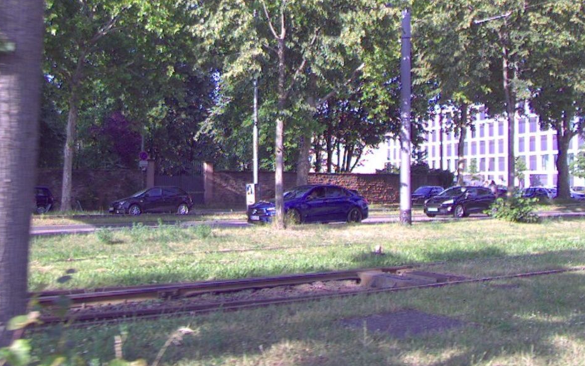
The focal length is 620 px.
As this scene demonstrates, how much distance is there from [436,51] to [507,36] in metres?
2.66

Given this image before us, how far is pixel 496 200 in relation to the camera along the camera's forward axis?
75.9 ft

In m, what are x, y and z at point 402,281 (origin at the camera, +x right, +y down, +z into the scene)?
(1.39, 1.22, 8.38)

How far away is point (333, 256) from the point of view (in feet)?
33.5

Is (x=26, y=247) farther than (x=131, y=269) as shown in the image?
Yes

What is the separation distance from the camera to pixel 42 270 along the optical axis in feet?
25.9

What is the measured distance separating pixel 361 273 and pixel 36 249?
5.68 meters

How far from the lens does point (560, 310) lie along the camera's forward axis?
711 cm

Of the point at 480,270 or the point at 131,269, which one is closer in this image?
the point at 131,269

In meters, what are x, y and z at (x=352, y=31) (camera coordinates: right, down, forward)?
(1.47, -3.71, 16.06)

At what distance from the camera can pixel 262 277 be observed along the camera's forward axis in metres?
8.86

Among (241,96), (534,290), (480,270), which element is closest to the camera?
(534,290)

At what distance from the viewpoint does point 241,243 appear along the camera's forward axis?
12473 mm

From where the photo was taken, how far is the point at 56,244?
11.9 meters

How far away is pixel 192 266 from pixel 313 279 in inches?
68.5

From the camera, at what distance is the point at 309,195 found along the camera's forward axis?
21024 mm

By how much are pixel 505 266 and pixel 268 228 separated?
671cm

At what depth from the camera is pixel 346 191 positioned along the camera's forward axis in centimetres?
2210

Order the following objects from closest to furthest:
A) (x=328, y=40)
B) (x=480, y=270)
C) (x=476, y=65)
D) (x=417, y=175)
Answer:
(x=480, y=270) < (x=328, y=40) < (x=476, y=65) < (x=417, y=175)

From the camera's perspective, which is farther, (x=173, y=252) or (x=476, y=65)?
(x=476, y=65)

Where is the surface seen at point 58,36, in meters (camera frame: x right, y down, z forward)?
(-9.46, -5.70, 23.92)

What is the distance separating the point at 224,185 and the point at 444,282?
35616 millimetres

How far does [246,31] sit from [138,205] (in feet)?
45.4
